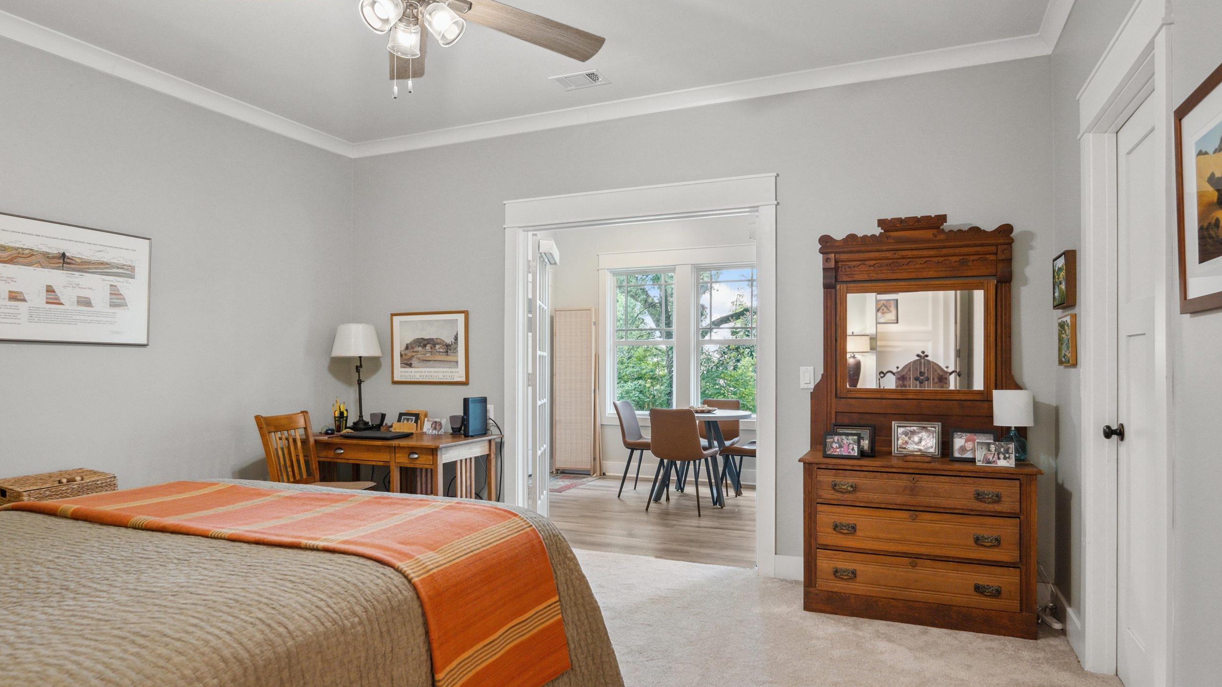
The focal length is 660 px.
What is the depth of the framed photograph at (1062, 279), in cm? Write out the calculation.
Opposite edges: (1064, 250), (1065, 308)
Actual span ≈ 24.4 cm
Span in pixels = √((1065 - 1064)² + (308 - 250)²) = 58 px
Distance from the camera = focal length · actual span / span in pixels = 660 · 24.4 / 58 = 277.7 cm
